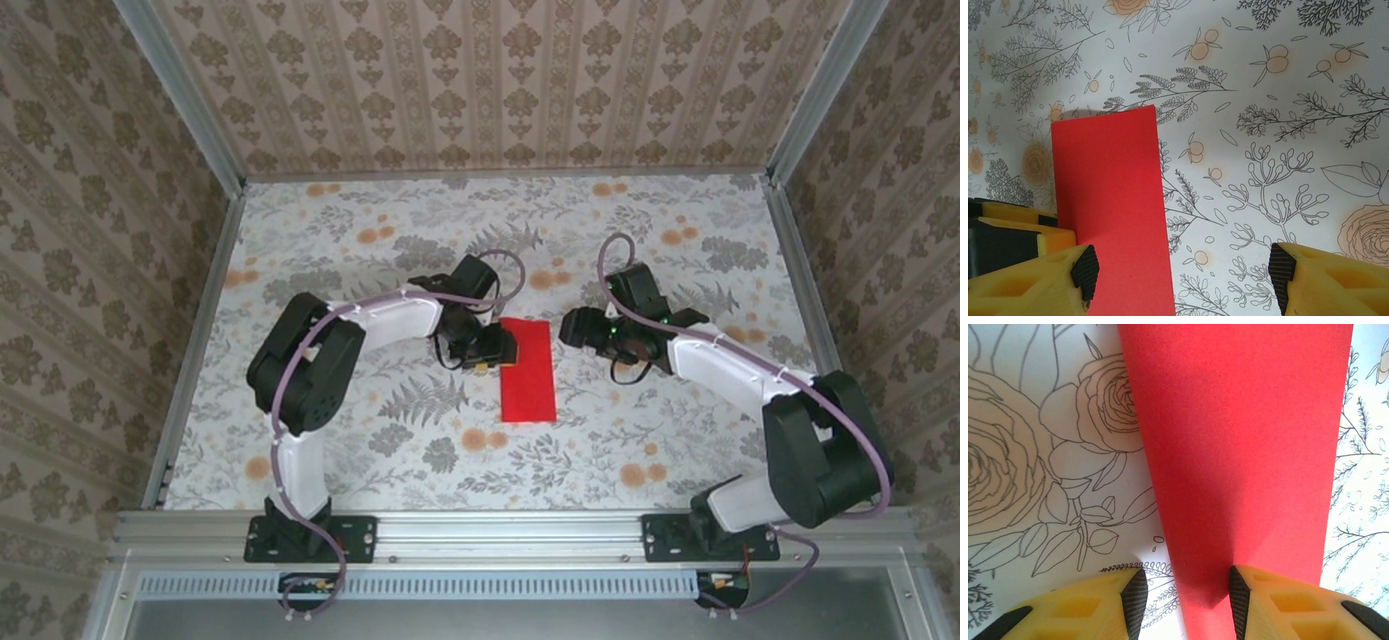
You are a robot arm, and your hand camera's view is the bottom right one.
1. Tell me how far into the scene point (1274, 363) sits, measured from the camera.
About 84 millimetres.
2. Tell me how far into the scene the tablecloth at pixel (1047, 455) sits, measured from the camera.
About 65 millimetres.
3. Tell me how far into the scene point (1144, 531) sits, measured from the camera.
About 86 millimetres.
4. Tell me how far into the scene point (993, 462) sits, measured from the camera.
About 60 millimetres.
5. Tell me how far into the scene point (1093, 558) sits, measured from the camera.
About 81 millimetres.
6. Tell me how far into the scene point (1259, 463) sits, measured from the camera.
About 95 millimetres.
